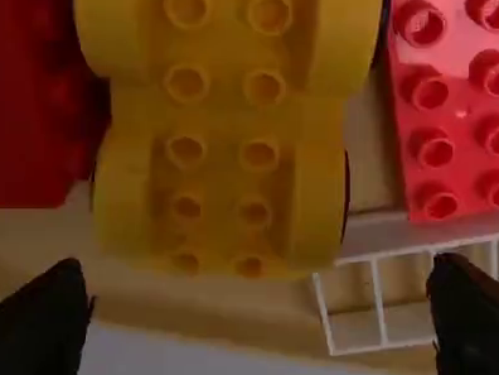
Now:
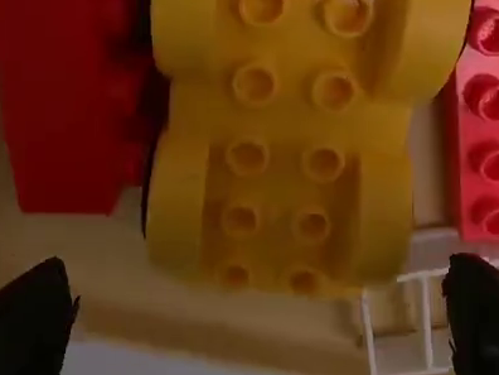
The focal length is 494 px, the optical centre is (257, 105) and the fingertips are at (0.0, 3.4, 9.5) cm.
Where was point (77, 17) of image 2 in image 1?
[7, 26]
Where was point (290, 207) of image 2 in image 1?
[231, 197]
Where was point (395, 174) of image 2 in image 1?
[327, 165]
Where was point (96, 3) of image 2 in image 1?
[26, 11]
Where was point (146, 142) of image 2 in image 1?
[93, 138]
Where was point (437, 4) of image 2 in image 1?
[348, 4]
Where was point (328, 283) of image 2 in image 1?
[274, 267]
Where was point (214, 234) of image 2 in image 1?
[161, 224]
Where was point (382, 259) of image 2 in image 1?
[318, 244]
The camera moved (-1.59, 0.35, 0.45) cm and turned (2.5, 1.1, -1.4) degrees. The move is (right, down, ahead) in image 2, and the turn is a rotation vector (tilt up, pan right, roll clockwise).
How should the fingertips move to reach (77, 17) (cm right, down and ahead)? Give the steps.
Match in image 1: (7, 26)
Lens distortion: small
With the camera's turn undone = (7, 26) rotated by (-2.5, -1.1, 1.4) degrees = (-2, 41)
Disparity in x = -2 - 77 = -79 px
Pixels from centre = -2 - 257 = -259 px
Depth = (focal length * move right - pixels from centre * move ahead) / disparity = (494 * (-1.59) - (-259) * 0.45) / (-79) = (-785.46 - (-116.55)) / (-79) = -668.91 / (-79) = 8.5 cm
Right of the camera = (x - centre x) * depth / focal length = (77 - 257) * 8.5 / 494 = -3.1 cm
Down from the camera = (y - centre y) * depth / focal length = (17 - 105) * 8.5 / 494 = -1.5 cm
Offset = (right, down, depth) - fingertips = (-3.1, -1.5, 8.5) - (0.0, 3.4, 9.5) = (-3.1, -4.9, -1.0) cm
Would the fingertips close on that exact spot? no
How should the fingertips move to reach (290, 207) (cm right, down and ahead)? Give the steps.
Match in image 1: (231, 197)
Lens distortion: small
With the camera's turn undone = (231, 197) rotated by (-2.5, -1.1, 1.4) degrees = (219, 219)
Disparity in x = 219 - 290 = -71 px
Pixels from centre = 219 - 257 = -38 px
Depth = (focal length * move right - pixels from centre * move ahead) / disparity = (494 * (-1.59) - (-38) * 0.45) / (-71) = (-785.46 - (-17.1)) / (-71) = -768.36 / (-71) = 10.8 cm
Right of the camera = (x - centre x) * depth / focal length = (290 - 257) * 10.8 / 494 = 0.7 cm
Down from the camera = (y - centre y) * depth / focal length = (207 - 105) * 10.8 / 494 = 2.2 cm
Offset = (right, down, depth) - fingertips = (0.7, 2.2, 10.8) - (0.0, 3.4, 9.5) = (0.7, -1.2, 1.3) cm
Would the fingertips close on that exact spot? no
